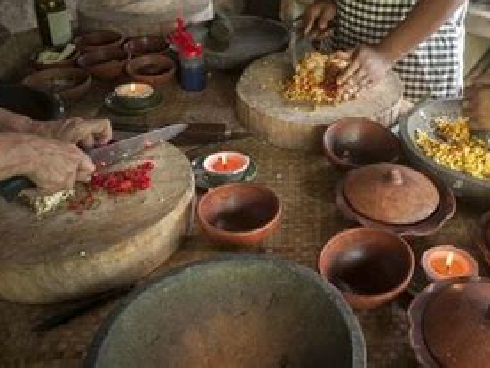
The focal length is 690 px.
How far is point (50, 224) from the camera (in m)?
1.05
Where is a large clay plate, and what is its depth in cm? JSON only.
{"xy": [485, 185], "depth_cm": 116.2}
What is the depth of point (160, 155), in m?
1.21
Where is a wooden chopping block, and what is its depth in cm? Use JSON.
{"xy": [84, 239], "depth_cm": 102.0}
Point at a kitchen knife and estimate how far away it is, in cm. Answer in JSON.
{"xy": [100, 157], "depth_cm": 115.5}
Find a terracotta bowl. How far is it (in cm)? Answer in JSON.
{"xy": [368, 265], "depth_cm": 105.0}
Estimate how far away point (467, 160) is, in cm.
123.2
